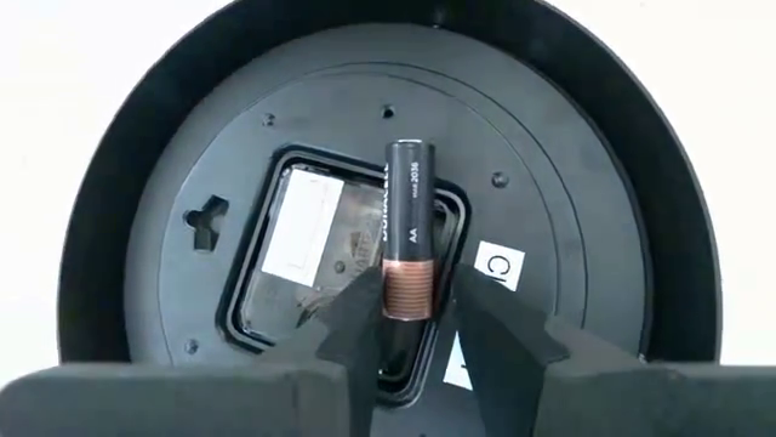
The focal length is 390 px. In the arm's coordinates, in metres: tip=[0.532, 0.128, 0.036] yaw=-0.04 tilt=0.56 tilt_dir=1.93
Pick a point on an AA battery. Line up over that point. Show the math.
AA battery: at (405, 243)
Going straight down, the gripper lands at: (426, 286)
Offset right in the image ≈ -0.003 m
Offset up in the image ≈ 0.012 m
Image right, in the arm's axes = (cos(yaw), sin(yaw)) = (cos(-0.04), sin(-0.04)) = (0.999, -0.040)
Image up, in the arm's axes = (-sin(yaw), cos(yaw)) = (0.040, 0.999)
Move = offset right · image right + offset up · image up = -0.003 · (0.999, -0.040) + 0.012 · (0.040, 0.999) = (-0.003, 0.012) m
Target = tip + move = (0.532, 0.128) + (-0.003, 0.012) = (0.529, 0.140) m
Length of the move = √((-0.003)² + 0.012²) = 0.012 m
Lined up before the move (within 0.02 m)? 0.012 < 0.02, so yes
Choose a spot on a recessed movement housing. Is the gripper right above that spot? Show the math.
Recessed movement housing: at (318, 261)
Going straight down, the gripper lands at: (426, 286)
Offset right in the image ≈ -0.034 m
Offset up in the image ≈ 0.008 m
Image right, in the arm's axes = (cos(yaw), sin(yaw)) = (cos(-0.04), sin(-0.04)) = (0.999, -0.040)
Image up, in the arm's axes = (-sin(yaw), cos(yaw)) = (0.040, 0.999)
Move = offset right · image right + offset up · image up = -0.034 · (0.999, -0.040) + 0.008 · (0.040, 0.999) = (-0.034, 0.009) m
Target = tip + move = (0.532, 0.128) + (-0.034, 0.009) = (0.498, 0.137) m
Length of the move = √((-0.034)² + 0.009²) = 0.035 m
Lined up (within 0.02 m)? 0.035 ≥ 0.02, so no
